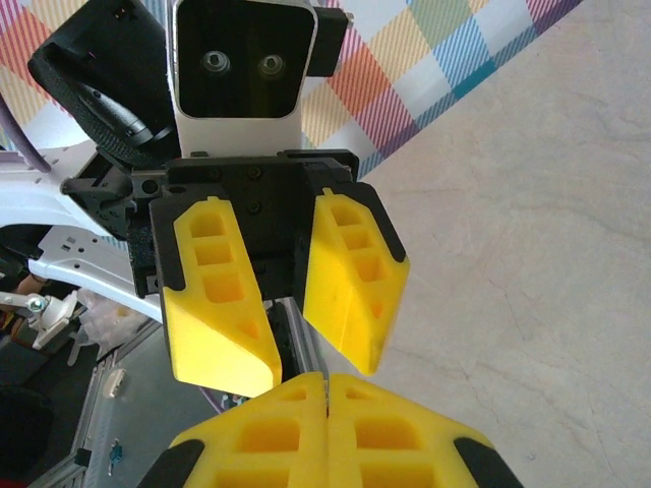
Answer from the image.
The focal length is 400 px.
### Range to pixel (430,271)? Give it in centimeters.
Roughly 50.9 cm from the viewpoint.

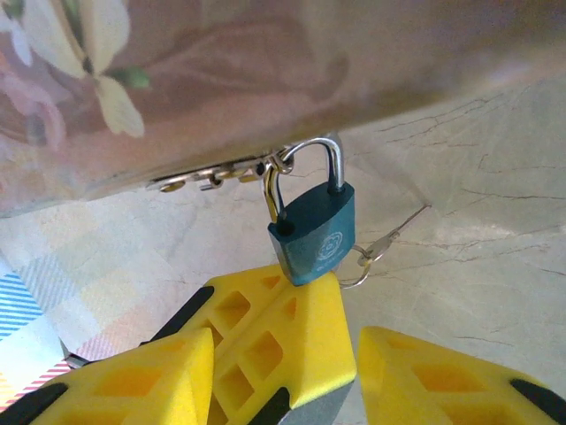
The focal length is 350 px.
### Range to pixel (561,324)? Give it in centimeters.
Roughly 10.9 cm from the viewpoint.

